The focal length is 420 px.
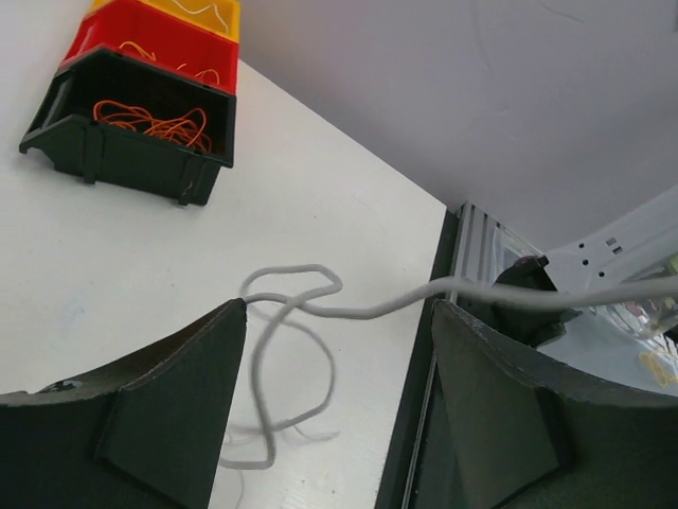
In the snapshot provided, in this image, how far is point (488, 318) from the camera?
1.625 feet

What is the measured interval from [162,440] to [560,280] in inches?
17.18

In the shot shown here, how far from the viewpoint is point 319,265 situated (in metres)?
0.497

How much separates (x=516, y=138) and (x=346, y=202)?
0.308m

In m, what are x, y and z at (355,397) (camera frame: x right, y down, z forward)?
(0.014, 0.137, 0.419)

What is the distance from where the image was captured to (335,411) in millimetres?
398

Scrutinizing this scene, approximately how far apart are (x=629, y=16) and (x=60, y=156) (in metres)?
0.683

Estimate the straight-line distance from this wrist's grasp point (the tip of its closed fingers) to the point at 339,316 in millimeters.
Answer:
322

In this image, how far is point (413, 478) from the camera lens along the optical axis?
40.0cm

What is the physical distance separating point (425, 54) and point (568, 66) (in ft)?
0.670

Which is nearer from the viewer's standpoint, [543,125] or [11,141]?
[11,141]

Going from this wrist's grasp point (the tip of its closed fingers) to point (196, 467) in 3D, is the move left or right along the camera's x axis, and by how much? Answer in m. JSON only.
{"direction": "left", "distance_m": 0.034}

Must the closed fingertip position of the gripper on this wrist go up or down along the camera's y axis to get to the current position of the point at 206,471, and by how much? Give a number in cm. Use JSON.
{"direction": "down", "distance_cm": 3.8}

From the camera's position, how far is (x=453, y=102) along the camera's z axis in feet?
2.182

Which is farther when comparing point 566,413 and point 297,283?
point 297,283

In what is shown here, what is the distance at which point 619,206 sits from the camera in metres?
0.687

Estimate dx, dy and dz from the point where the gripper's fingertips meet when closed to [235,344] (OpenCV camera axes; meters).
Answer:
(-0.033, 0.010, -0.012)

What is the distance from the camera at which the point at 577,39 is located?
22.10 inches

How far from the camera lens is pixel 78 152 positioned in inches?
14.86

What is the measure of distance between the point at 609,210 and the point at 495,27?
0.358 metres

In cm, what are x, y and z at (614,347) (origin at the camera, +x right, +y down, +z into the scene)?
(48.0, 15.1, 72.3)

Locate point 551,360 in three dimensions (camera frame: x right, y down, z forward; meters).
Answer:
(0.046, 0.022, 0.090)

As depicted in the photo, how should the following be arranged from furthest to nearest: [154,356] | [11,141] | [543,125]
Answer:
[543,125] > [11,141] > [154,356]

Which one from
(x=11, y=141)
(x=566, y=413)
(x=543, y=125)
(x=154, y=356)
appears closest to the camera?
(x=566, y=413)

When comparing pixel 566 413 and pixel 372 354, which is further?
pixel 372 354

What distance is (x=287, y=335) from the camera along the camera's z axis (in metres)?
0.421

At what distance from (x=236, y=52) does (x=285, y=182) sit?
0.589ft
